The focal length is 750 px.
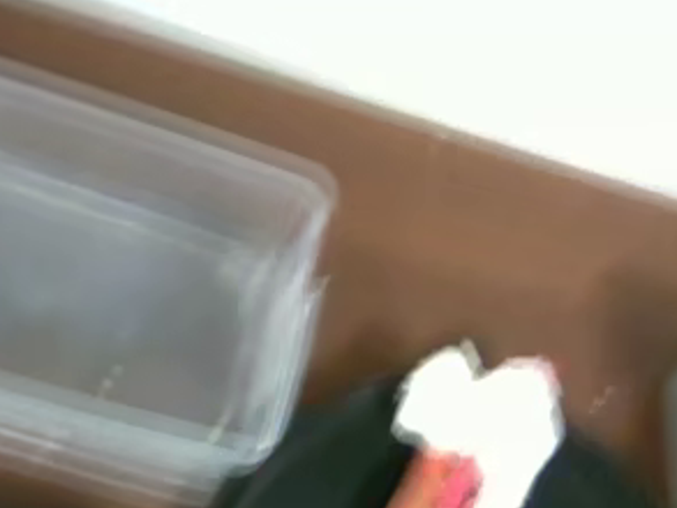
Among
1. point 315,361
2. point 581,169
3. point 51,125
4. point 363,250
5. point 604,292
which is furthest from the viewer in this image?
point 581,169

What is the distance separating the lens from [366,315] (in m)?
0.567

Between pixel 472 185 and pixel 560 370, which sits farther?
pixel 472 185

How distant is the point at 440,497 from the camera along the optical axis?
1.599 ft

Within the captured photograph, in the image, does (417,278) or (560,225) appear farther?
(560,225)

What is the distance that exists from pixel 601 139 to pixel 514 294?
0.574 feet

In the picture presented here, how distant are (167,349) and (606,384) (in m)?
0.347

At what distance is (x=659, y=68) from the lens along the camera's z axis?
2.036 feet

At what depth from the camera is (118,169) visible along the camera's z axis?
49.5 centimetres

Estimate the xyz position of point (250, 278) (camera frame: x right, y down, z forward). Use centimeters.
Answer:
(-6.5, 1.8, 54.6)

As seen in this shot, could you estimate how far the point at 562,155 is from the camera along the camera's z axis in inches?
28.04

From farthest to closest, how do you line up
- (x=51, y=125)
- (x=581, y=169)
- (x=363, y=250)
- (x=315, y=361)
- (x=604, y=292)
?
1. (x=581, y=169)
2. (x=604, y=292)
3. (x=363, y=250)
4. (x=315, y=361)
5. (x=51, y=125)

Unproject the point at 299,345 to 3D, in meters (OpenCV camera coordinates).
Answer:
(-0.023, 0.052, 0.426)

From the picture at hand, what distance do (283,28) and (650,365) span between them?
40.7 cm

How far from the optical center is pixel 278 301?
0.500 m

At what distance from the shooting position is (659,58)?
612mm

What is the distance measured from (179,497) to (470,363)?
24.3cm

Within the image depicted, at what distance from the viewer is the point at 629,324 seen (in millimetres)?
646

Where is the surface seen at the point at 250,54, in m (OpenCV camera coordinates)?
(-0.076, -0.168, 0.644)

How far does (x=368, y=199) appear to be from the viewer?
0.622 meters

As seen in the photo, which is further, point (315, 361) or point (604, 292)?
point (604, 292)

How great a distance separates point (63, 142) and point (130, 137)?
5.4 centimetres

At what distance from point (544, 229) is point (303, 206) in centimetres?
27.0
